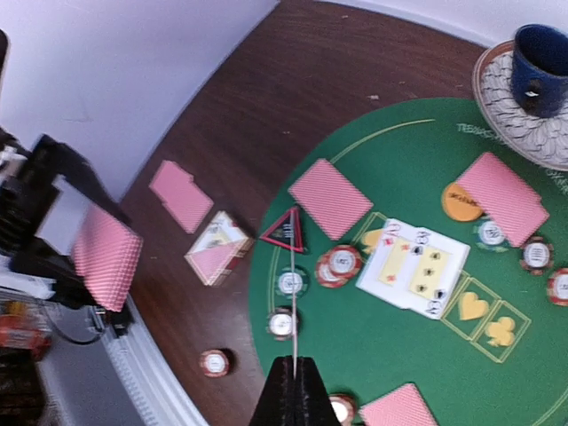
the surface at (445, 67) range from camera: 14.2 inches
the surface at (43, 214) range from camera: 7.8 inches
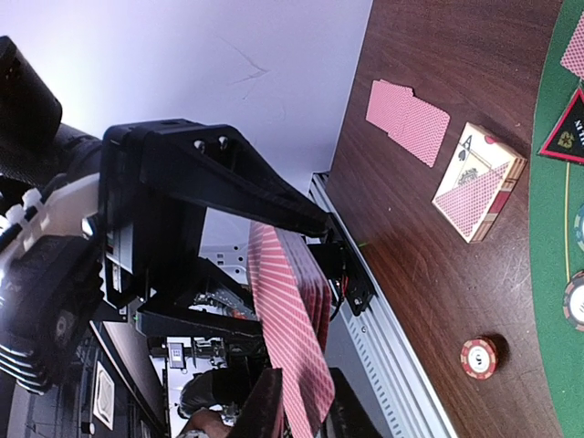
the surface at (445, 382) range from camera: 11.2 inches
the surface at (154, 133) range from camera: 4.2 inches
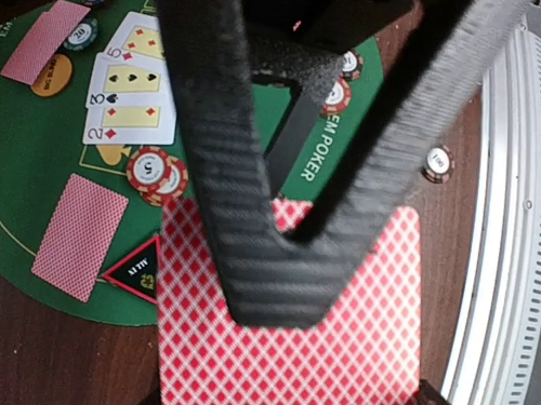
the surface at (435, 267) range from camera: 12.8 inches
the surface at (144, 125) range from camera: 12.4 inches
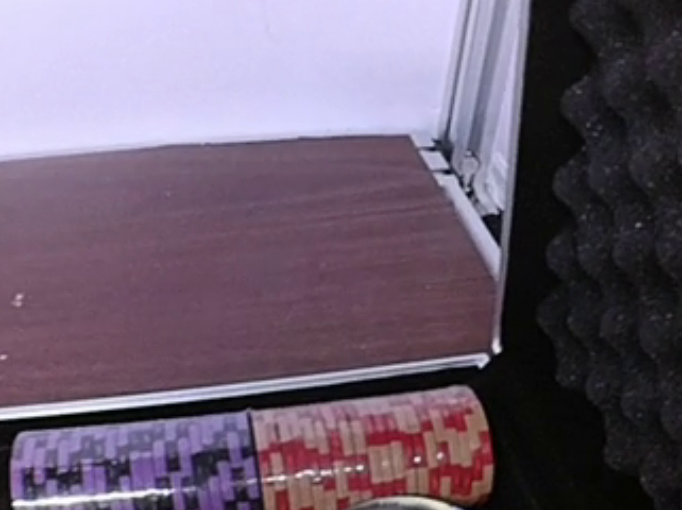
the surface at (107, 351) range from camera: 11.0 inches
the surface at (404, 185) range from camera: 15.6 inches
